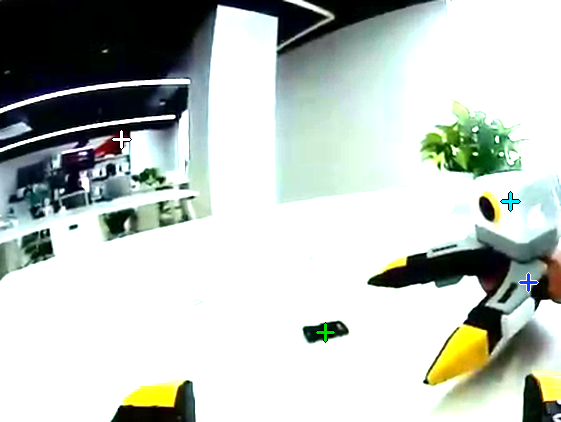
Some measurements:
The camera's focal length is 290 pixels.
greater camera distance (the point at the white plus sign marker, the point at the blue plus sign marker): the point at the white plus sign marker
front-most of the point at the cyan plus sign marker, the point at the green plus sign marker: the point at the cyan plus sign marker
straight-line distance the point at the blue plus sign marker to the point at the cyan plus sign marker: 2.5in
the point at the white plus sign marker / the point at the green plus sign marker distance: 282.4in
